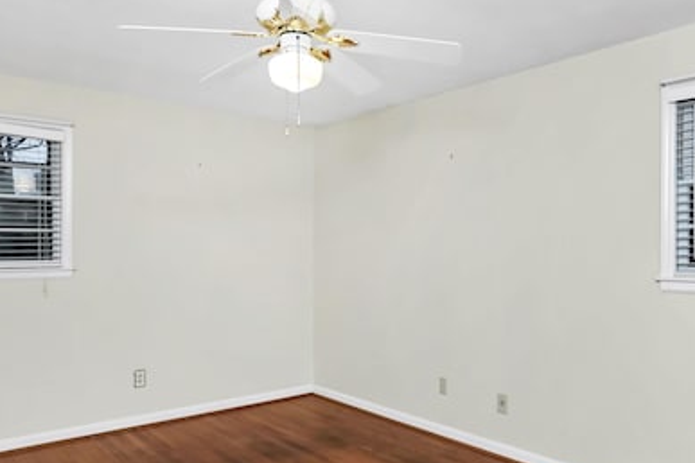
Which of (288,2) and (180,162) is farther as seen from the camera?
(180,162)

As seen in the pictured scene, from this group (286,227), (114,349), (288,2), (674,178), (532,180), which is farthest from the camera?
(286,227)

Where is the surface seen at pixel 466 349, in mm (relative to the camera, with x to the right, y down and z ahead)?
(821, 816, 4118)

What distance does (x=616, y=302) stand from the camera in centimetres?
330

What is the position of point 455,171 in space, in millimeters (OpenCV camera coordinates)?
(758, -419, 4242)

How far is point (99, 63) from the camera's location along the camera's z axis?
147 inches

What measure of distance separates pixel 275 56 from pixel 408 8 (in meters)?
0.77

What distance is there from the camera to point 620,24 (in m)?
3.04

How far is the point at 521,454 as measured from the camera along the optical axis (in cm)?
370

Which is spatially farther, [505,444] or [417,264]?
[417,264]

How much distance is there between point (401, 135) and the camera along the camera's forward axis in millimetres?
4696

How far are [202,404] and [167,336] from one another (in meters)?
0.64

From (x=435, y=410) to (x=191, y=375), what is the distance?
194 centimetres

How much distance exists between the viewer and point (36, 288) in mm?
4104

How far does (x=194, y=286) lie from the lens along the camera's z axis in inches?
189

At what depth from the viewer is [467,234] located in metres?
4.14

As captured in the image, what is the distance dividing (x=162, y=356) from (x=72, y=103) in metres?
1.95

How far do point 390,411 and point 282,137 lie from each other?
2521mm

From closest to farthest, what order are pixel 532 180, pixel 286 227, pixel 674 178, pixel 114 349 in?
pixel 674 178, pixel 532 180, pixel 114 349, pixel 286 227

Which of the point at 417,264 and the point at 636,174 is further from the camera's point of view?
the point at 417,264

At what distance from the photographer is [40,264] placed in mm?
4147

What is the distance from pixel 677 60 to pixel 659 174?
584mm

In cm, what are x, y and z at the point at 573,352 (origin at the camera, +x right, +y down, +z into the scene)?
(133, 71, 349)
